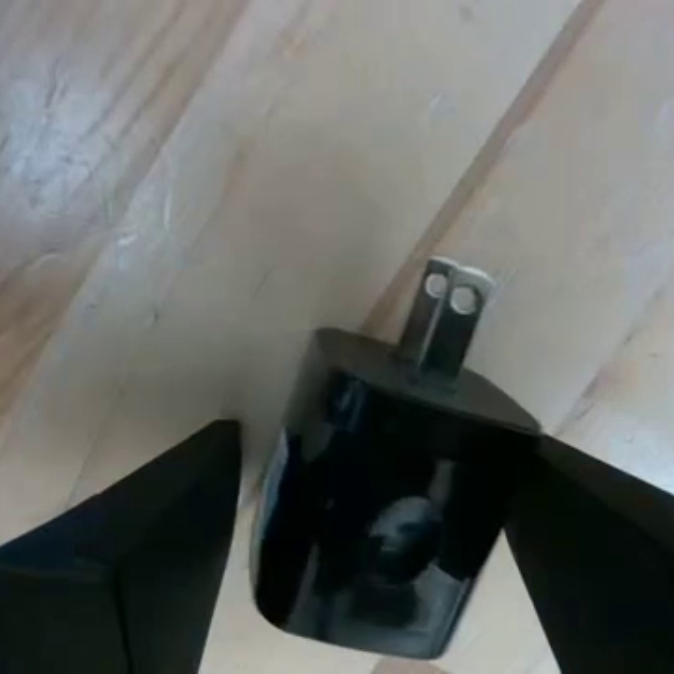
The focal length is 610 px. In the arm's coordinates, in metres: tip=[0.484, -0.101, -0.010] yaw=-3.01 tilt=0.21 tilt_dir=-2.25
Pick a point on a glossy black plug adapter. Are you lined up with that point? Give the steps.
Glossy black plug adapter: at (386, 489)
Where the gripper would land: (368, 448)
Gap right in the picture ≈ -0.003 m
Gap up in the picture ≈ 0.004 m
Picture right, in the arm's axes = (cos(yaw), sin(yaw)) = (cos(-3.01), sin(-3.01)) = (-0.991, -0.131)
Picture up, in the arm's axes = (-sin(yaw), cos(yaw)) = (0.131, -0.991)
Move = gap right × picture right + gap up × picture up = -0.003 × (-0.991, -0.131) + 0.004 × (0.131, -0.991) = (0.003, -0.004) m
New position = tip + move = (0.484, -0.101) + (0.003, -0.004) = (0.487, -0.105) m
Length of the move = √(0.003² + (-0.004)²) = 0.005 m
Lined up (within 0.02 m)? 0.005 < 0.02, so yes
